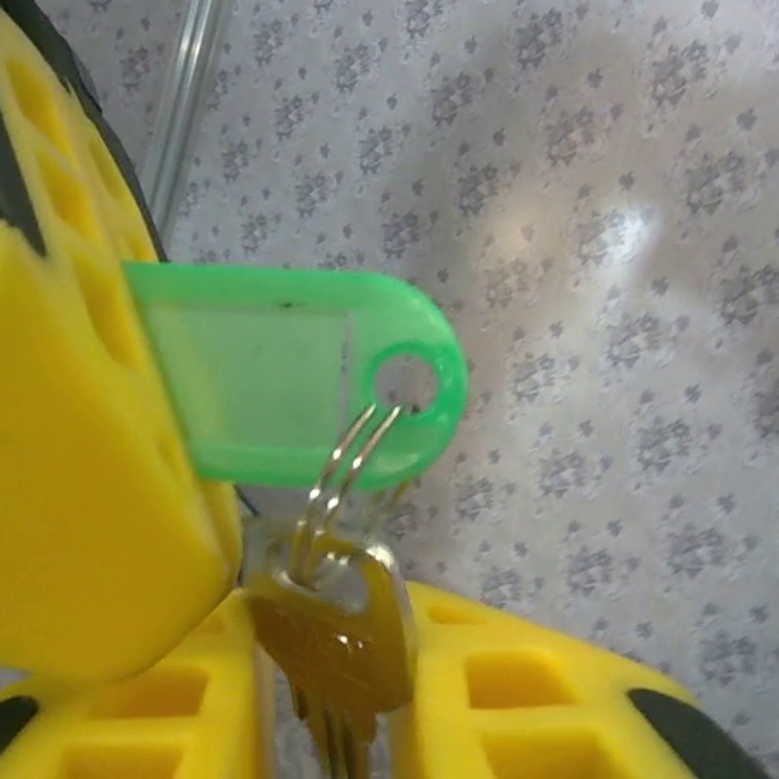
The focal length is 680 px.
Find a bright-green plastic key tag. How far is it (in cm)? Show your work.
Pixel: (273, 355)
Opposite edges: (289, 486), (299, 271)
Size in pixels = sqrt((299 - 289)^2 + (486 - 271)^2) = 215 px
Real size: about 2.2 cm
Depth = focal length * real size / size in pixels = 680 * 2.2 / 215 = 7.0 cm
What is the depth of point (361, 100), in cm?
66.6
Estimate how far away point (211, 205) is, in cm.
79.4
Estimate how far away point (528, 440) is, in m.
0.602
